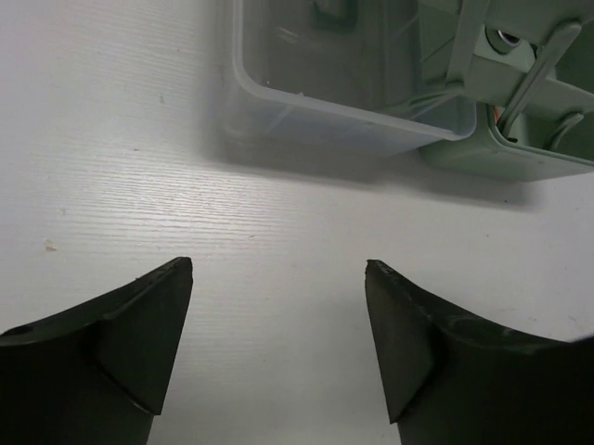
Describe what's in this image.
Dark gripper fingers are open over a pale tabletop, with a translucent plastic bin and a green container holding some items at the top of the frame.
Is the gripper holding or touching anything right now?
No, the fingers are open with nothing between them.
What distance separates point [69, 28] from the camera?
About 301 millimetres.
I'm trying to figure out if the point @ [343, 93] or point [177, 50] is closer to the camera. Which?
Point [177, 50] is closer.
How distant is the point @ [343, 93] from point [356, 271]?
Somewhere around 193 millimetres.
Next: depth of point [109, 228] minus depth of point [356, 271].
Something like -81 millimetres.
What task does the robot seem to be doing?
Unclear, possibly moving items between bins.
